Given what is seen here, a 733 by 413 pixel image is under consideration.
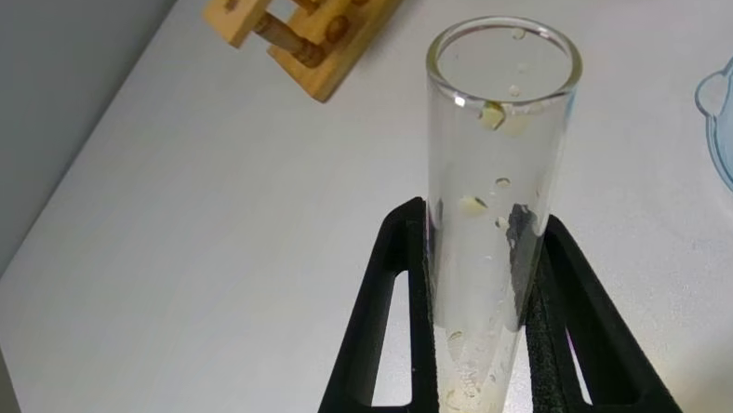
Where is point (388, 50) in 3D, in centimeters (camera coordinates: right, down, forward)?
(1.5, -9.9, 39.0)

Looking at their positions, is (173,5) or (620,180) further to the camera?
(173,5)

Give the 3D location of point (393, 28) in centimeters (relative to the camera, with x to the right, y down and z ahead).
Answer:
(1.8, -11.4, 39.1)

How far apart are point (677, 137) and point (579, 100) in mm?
54

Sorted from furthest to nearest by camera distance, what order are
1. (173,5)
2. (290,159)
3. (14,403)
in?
(14,403), (173,5), (290,159)

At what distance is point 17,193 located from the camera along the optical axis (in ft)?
1.942

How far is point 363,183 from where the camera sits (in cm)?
37.7

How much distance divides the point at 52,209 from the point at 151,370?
0.230 meters

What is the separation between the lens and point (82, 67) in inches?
21.72

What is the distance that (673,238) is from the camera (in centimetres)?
26.0

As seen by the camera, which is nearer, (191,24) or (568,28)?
(568,28)

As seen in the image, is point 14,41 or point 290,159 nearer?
point 290,159

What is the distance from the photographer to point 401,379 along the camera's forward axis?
0.309m

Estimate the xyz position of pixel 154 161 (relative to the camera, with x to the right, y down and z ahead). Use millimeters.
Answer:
(-173, -36, 517)

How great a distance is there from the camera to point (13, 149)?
1.851 ft

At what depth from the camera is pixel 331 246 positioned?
0.381m

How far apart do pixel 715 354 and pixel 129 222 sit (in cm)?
44.7

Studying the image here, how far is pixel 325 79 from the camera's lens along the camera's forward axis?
400 millimetres

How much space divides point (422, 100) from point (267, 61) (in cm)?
14.9

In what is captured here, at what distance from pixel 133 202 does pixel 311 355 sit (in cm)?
24.0

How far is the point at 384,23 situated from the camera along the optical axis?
39.4 centimetres

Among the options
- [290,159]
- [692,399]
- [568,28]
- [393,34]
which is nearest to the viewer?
[692,399]
